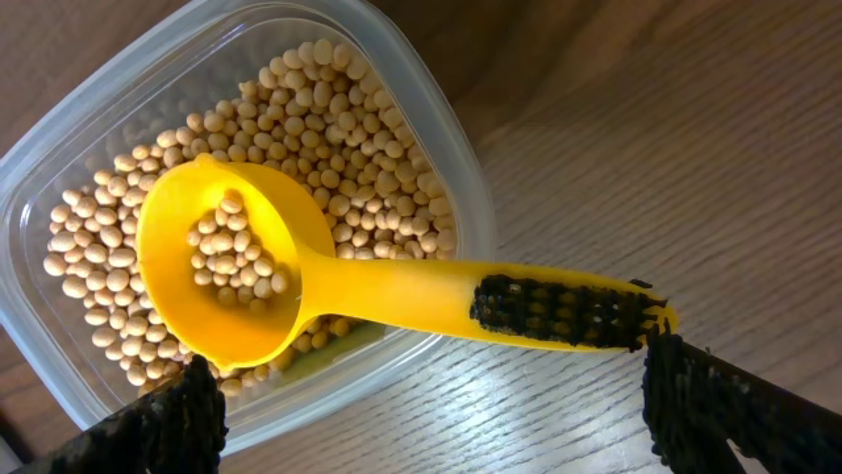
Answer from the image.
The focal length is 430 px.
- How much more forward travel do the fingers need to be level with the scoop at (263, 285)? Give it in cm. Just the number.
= 5.9
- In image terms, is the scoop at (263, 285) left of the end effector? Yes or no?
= Yes.
